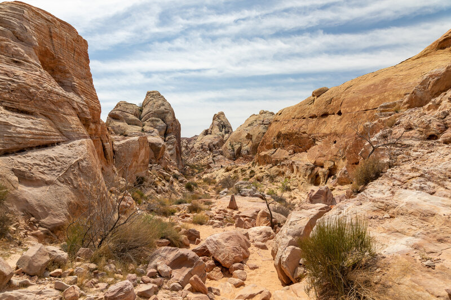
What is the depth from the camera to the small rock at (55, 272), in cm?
359.8
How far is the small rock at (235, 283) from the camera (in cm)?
529.1
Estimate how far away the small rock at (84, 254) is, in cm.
454.7
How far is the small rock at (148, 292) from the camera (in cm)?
395.1
